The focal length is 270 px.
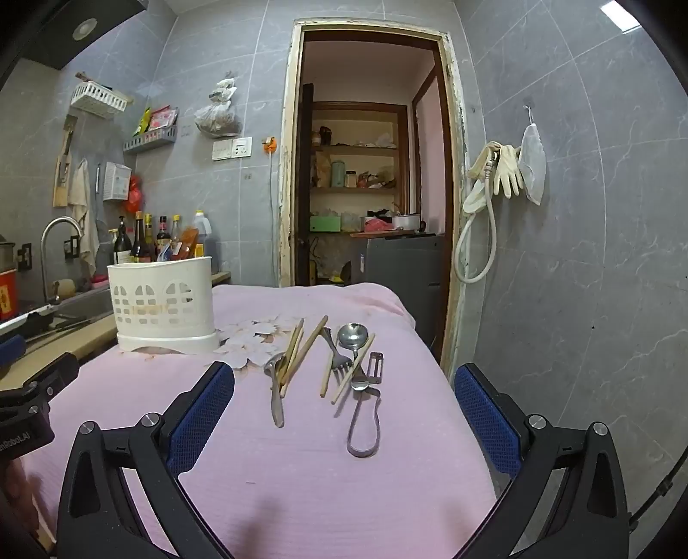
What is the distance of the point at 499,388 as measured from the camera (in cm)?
84.1

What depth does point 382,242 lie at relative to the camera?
4.413 ft

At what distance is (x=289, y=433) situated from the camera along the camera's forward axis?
192mm

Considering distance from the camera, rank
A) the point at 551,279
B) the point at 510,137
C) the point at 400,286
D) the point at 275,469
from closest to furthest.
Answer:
the point at 275,469 → the point at 551,279 → the point at 510,137 → the point at 400,286

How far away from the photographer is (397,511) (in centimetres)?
11.7

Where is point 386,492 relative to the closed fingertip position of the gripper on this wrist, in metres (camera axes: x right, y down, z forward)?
(0.029, 0.099, 0.004)

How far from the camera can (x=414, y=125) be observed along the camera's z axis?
1.882 m

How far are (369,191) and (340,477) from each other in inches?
90.32

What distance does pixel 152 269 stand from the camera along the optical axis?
286 mm

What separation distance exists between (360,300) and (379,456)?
404mm

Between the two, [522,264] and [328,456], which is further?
[522,264]

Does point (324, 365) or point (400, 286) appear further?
point (400, 286)

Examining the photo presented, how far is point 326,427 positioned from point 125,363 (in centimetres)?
29.2

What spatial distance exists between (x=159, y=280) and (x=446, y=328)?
3.668 feet

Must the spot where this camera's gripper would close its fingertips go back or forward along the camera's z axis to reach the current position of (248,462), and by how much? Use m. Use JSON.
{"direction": "forward", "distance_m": 0.025}

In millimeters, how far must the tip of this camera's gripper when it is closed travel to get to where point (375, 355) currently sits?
189

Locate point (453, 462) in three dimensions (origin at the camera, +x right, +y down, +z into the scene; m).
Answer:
(0.084, 0.131, 0.153)

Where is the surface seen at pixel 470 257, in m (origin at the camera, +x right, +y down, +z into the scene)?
(0.531, -0.121, 0.992)

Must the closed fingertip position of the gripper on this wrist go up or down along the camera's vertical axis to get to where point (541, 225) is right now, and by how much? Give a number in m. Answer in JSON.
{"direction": "up", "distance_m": 0.229}

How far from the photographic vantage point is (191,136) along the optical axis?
86.4cm

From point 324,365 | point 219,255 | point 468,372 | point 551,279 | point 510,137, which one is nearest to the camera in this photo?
point 468,372

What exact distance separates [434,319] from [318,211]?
137.2 centimetres

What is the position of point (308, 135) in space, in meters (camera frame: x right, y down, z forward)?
(-0.232, -1.090, 1.666)

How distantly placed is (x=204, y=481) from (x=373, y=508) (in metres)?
0.116

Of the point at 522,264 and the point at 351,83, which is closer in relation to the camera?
the point at 522,264

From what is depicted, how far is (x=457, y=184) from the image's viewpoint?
97.0cm

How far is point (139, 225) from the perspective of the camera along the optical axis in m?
0.760
